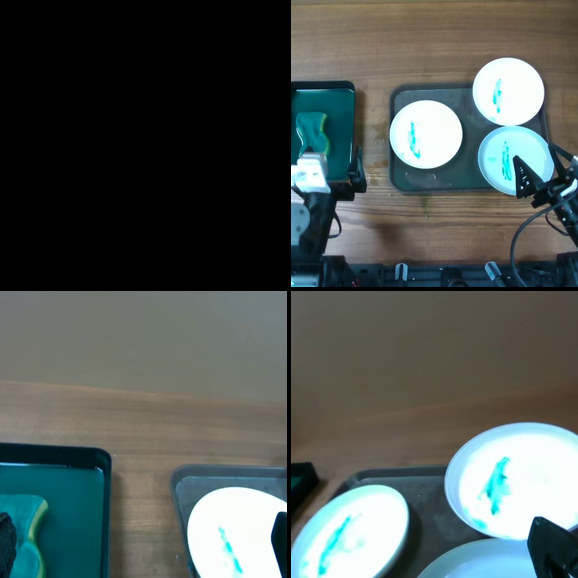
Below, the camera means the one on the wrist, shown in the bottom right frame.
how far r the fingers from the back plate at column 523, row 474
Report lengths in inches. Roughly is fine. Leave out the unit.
11
